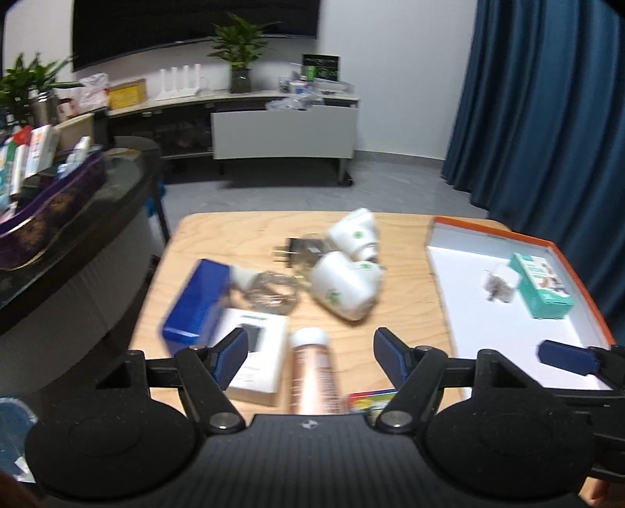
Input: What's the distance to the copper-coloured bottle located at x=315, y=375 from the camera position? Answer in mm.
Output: roughly 198 millimeters
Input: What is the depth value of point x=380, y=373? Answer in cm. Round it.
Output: roughly 23 centimeters
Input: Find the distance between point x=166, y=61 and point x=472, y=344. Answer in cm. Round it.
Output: roughly 169 centimeters
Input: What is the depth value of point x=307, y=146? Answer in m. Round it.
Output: roughly 1.15 meters
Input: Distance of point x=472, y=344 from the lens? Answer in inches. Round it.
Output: roughly 10 inches
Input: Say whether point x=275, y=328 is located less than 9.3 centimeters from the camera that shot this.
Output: no
